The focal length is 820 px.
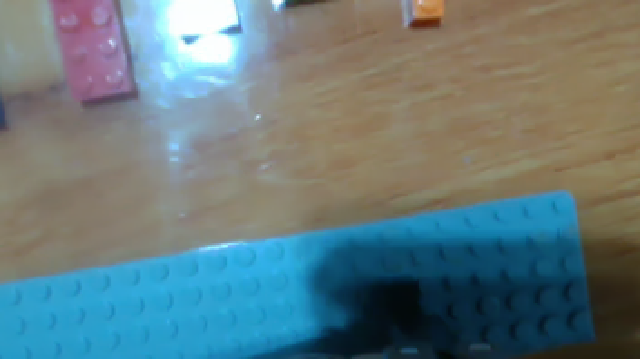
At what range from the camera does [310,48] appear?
22.5 centimetres

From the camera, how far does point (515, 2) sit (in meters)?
0.228

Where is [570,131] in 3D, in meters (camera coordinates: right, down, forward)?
(0.069, -0.013, 0.232)

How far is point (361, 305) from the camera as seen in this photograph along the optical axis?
22.8cm

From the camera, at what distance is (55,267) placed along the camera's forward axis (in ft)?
0.734

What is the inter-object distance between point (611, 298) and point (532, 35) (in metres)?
0.077

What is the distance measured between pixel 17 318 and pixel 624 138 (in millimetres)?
175

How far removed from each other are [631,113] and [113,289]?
0.152m

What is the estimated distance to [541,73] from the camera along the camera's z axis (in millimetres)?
230

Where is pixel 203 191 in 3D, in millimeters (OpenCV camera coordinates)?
(-32, 3, 225)

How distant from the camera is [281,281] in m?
0.226

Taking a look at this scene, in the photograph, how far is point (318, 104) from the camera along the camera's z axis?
226 mm

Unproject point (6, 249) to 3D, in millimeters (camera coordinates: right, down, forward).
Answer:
(-86, 19, 223)

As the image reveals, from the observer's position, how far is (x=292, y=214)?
0.228 metres

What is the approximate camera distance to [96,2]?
0.692 feet

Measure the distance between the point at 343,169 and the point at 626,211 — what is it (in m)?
0.080

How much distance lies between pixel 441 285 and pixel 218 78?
84 millimetres

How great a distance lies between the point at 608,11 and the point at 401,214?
0.080 metres
